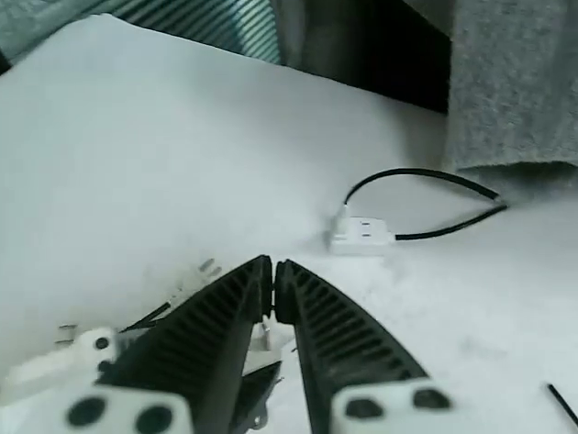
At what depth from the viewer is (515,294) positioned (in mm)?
342

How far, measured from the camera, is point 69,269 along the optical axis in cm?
39.6

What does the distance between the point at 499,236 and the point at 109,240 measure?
0.372 metres

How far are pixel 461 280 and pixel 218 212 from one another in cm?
23.9

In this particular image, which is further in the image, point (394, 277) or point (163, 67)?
point (163, 67)

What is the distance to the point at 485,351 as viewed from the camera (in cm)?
31.5

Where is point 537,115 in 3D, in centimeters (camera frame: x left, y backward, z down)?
(-17.4, -28.8, -7.1)

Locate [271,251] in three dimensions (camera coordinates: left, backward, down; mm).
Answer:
(17, -388, 33)

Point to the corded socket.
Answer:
(362, 234)

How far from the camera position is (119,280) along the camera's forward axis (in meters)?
0.384

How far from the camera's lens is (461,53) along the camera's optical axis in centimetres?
32.8

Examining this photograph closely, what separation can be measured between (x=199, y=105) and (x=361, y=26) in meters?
0.227

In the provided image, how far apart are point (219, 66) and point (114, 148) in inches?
7.68

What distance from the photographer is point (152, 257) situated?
0.396 meters

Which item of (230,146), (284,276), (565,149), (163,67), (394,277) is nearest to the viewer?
(284,276)

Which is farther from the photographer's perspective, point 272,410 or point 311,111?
point 311,111

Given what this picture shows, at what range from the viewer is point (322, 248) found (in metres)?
0.385

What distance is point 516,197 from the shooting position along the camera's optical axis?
0.400 m
